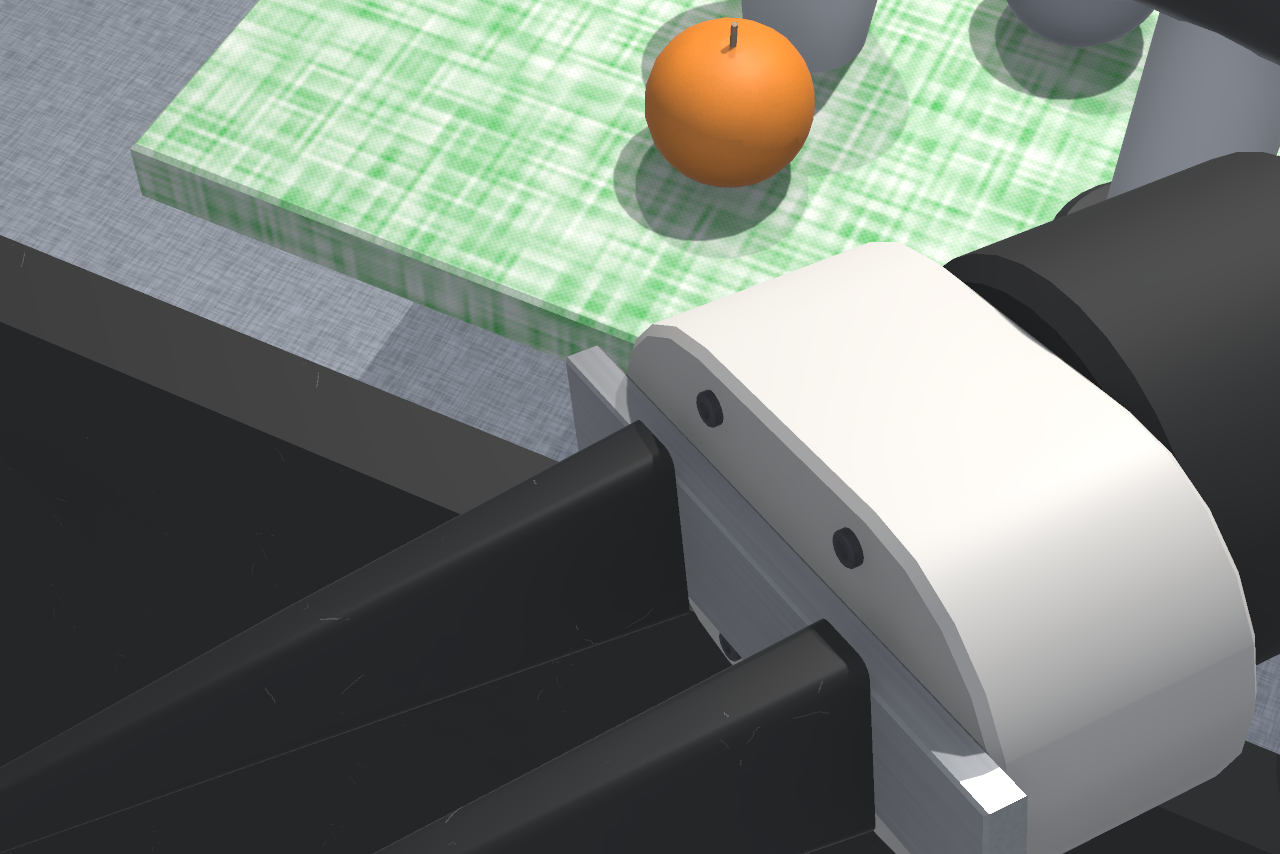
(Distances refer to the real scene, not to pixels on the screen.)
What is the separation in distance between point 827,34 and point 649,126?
0.09 metres

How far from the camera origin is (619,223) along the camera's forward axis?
2.540 ft

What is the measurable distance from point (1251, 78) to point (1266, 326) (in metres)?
0.38

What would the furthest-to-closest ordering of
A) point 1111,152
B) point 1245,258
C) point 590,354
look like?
point 1111,152
point 590,354
point 1245,258

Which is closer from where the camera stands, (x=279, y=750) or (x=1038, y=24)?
(x=279, y=750)

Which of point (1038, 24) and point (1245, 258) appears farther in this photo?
point (1038, 24)

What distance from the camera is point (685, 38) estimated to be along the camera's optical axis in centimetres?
75.6

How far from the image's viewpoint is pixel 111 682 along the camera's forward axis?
578 millimetres

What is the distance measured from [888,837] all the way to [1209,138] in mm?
419

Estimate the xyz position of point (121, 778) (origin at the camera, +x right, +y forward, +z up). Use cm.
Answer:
(-6.5, 26.2, -4.4)

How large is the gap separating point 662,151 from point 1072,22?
0.17m

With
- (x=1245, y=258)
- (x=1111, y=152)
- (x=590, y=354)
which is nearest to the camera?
(x=1245, y=258)

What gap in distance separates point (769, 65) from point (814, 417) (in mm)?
502

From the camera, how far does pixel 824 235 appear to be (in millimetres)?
772

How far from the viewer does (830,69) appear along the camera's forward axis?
822mm

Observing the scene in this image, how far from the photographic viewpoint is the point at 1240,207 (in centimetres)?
27.9

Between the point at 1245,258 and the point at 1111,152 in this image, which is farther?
the point at 1111,152

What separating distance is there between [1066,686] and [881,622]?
0.02 meters

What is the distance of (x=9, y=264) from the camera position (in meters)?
0.45

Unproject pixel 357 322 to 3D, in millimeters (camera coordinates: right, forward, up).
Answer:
(-257, 1905, 95)

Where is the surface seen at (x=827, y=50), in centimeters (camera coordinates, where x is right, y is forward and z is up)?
(7.3, 81.1, 14.6)

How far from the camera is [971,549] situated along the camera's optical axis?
24.1 centimetres

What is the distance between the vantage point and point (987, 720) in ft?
0.78
